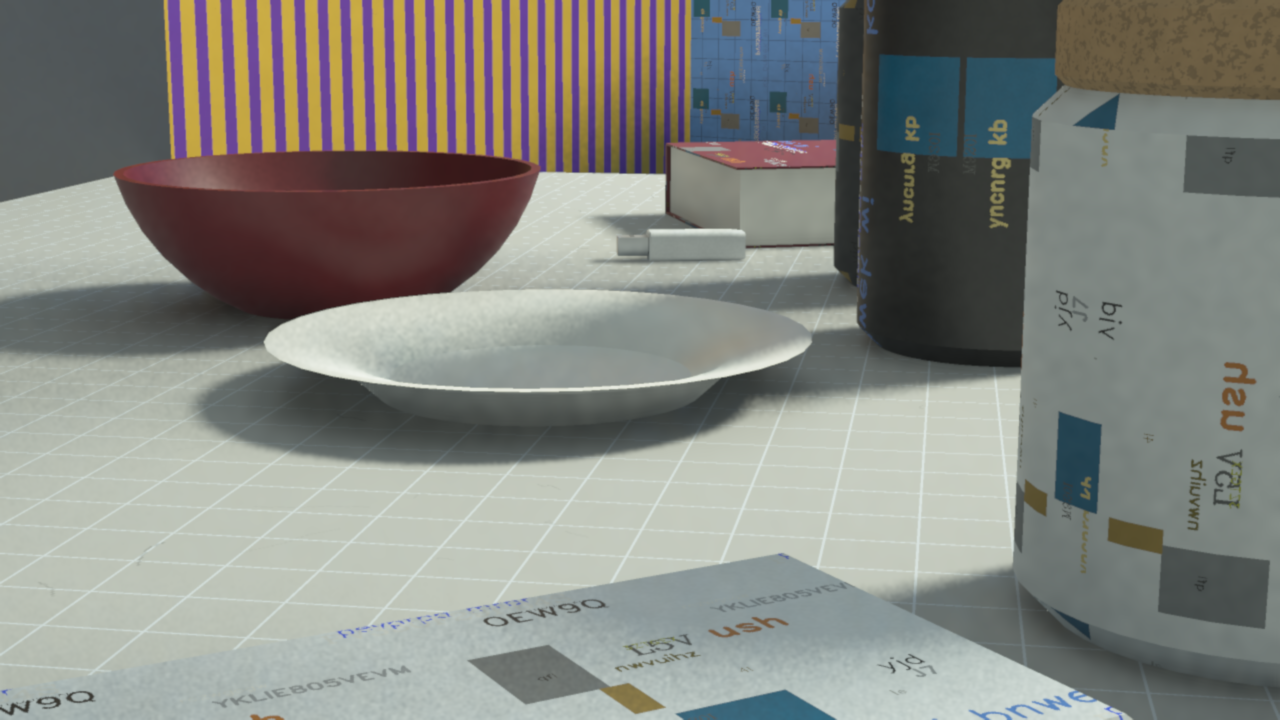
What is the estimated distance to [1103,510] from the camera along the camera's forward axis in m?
0.29

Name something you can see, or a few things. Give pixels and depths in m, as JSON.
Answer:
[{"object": "bowl", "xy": [327, 230], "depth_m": 0.550}]

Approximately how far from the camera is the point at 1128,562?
0.937 ft

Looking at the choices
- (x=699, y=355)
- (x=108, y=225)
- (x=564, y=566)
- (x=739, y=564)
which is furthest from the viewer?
(x=108, y=225)

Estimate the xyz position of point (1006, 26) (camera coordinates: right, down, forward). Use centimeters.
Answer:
(9.8, -8.9, 49.5)

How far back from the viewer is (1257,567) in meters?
0.28

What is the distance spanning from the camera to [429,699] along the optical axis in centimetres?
21.3

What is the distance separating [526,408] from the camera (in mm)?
441

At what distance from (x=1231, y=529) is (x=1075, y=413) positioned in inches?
1.19

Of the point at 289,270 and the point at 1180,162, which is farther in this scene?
the point at 289,270

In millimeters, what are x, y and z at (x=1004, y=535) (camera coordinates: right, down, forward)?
(71, 34, 361)

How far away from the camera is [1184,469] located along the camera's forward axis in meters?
0.28

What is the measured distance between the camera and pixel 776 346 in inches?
18.86

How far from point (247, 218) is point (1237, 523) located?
348 millimetres

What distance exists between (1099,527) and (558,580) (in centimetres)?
9.8

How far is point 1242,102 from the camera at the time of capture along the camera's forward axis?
10.56 inches

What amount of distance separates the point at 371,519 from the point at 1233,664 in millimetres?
170

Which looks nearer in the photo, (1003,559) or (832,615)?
(832,615)
